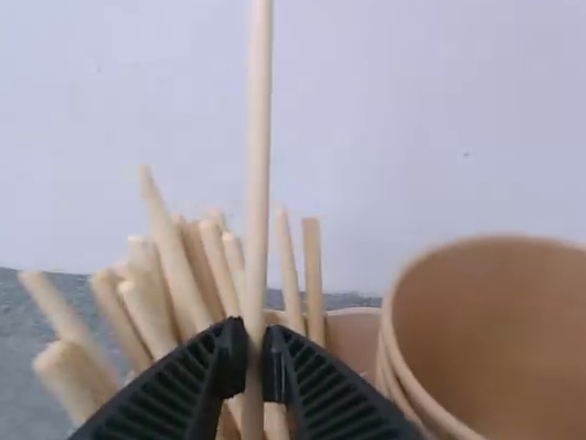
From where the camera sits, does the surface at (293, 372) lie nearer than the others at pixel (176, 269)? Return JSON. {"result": true}
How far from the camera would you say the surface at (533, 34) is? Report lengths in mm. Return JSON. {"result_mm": 321}
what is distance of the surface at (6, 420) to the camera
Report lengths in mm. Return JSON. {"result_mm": 305}
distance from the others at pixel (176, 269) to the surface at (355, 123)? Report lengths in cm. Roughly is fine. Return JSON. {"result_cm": 24}
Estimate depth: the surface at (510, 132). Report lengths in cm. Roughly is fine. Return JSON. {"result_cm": 35}
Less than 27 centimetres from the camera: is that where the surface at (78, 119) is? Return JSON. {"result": false}
